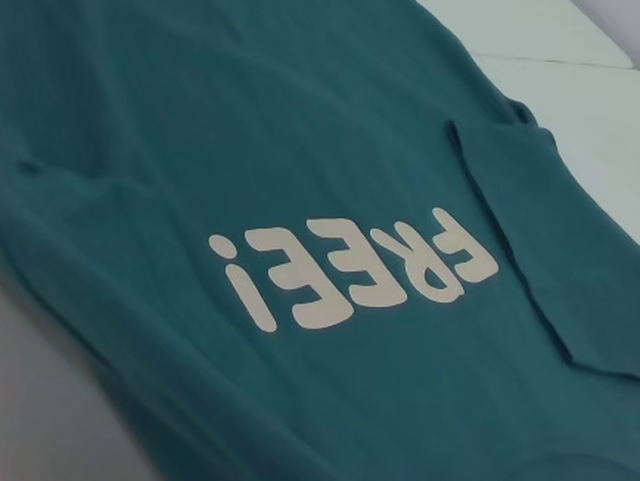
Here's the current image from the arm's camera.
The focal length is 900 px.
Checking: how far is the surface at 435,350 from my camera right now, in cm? I'd say 39.8 cm.
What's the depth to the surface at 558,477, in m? 0.381 m or so.
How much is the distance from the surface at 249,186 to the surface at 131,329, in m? Just about 0.127 m.
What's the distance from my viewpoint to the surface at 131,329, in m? Approximately 0.304 m.
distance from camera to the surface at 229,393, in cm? Around 29.7 cm.
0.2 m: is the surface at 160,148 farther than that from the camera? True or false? true
